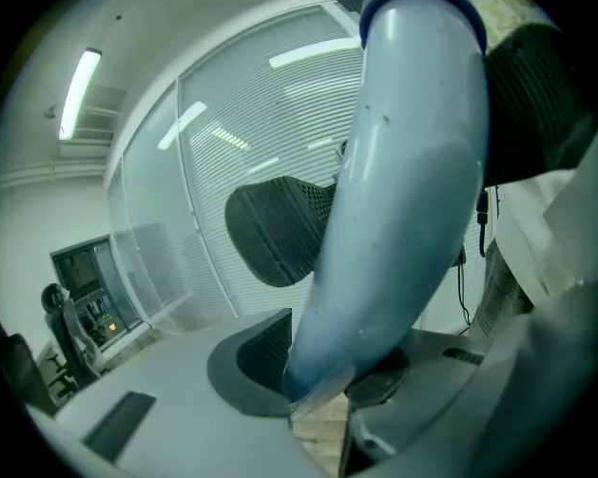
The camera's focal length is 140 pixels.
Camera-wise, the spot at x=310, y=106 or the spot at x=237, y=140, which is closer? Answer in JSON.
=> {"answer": "spot at x=310, y=106"}
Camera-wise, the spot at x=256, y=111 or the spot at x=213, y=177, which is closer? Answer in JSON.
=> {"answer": "spot at x=256, y=111"}
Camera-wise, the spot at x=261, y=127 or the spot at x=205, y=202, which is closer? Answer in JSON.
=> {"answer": "spot at x=261, y=127"}
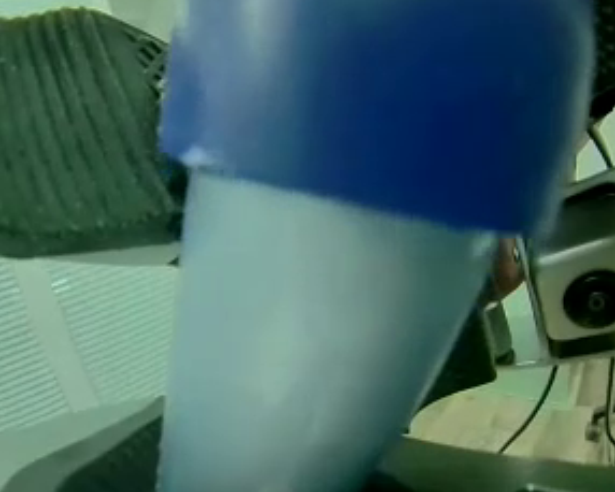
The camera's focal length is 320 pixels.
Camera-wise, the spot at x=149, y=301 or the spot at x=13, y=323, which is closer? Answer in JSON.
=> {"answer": "spot at x=13, y=323"}
